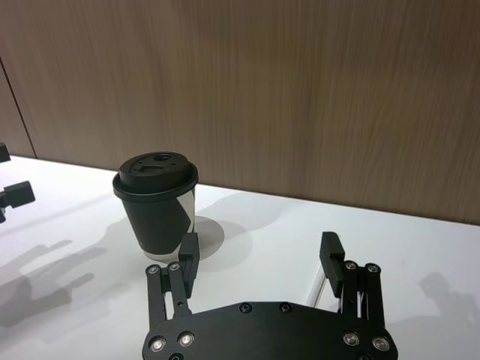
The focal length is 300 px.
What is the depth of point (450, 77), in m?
0.315
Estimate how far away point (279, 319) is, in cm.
10.7
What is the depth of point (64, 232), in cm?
37.9
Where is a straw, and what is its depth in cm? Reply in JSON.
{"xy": [316, 286], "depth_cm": 29.8}
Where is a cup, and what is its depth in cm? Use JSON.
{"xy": [158, 203], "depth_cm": 28.6}
